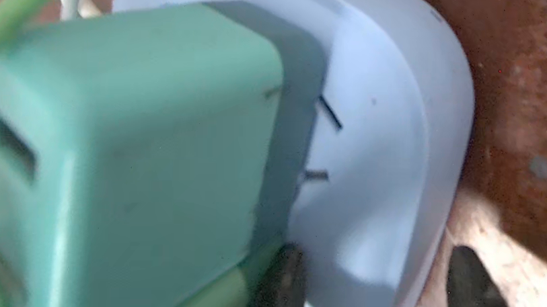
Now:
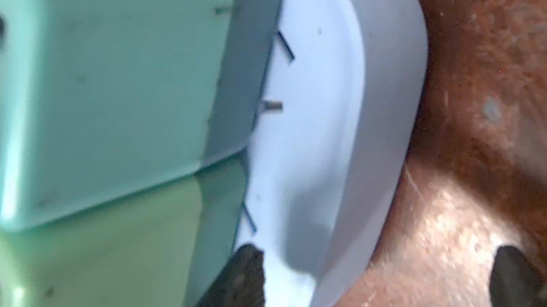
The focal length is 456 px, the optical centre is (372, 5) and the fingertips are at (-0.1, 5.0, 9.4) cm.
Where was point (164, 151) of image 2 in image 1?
[208, 254]
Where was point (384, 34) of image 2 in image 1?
[440, 99]
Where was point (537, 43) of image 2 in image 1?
out of view
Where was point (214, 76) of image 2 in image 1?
[262, 164]
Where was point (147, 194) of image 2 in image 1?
[189, 302]
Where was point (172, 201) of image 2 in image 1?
[216, 302]
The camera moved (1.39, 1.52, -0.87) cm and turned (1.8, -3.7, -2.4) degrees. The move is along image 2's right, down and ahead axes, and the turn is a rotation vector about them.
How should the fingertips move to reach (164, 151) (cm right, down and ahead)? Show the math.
Same point in image 1: (208, 254)
Lens distortion: small
Corrected for the turn = (208, 254) rotated by (-1.8, 3.7, 2.4) degrees = (228, 261)
Parallax in y = 261 − 151 = 110 px
Pixels from centre = 261 − 5 = 256 px
Depth = (focal length × move down − pixels from centre × move ahead) ÷ parallax = (456 × 1.52 − 256 × (-0.87)) ÷ 110 = (693.12 − (-222.72)) ÷ 110 = 915.84 ÷ 110 = 8.3 cm
Right of the camera ≈ -3.8 cm
Down from the camera ≈ 2.5 cm
Offset = (right, down, depth) − fingertips = (-3.8, 2.5, 8.3) − (-0.1, 5.0, 9.4) = (-3.7, -2.5, -1.1) cm
Would closing now pinch that exact spot? no
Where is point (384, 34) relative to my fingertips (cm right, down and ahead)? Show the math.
Same point in image 1: (440, 99)
Lens distortion: small
Corrected for the turn = (440, 99) rotated by (-1.8, 3.7, 2.4) degrees = (467, 119)
Parallax in y = 119 − 34 = 85 px
Pixels from centre = 119 − 5 = 114 px
Depth = (focal length × move down − pixels from centre × move ahead) ÷ parallax = (456 × 1.52 − 114 × (-0.87)) ÷ 85 = (693.12 − (-99.18)) ÷ 85 = 792.3 ÷ 85 = 9.3 cm
Right of the camera = (x − centre x) × depth ÷ focal length = (384 − 372) × 9.3 ÷ 456 = 0.2 cm
Down from the camera = (y − centre y) × depth ÷ focal length = (34 − 5) × 9.3 ÷ 456 = 0.6 cm
Offset = (right, down, depth) − fingertips = (0.2, 0.6, 9.3) − (-0.1, 5.0, 9.4) = (0.3, -4.4, -0.1) cm
Would closing now pinch that exact spot? no
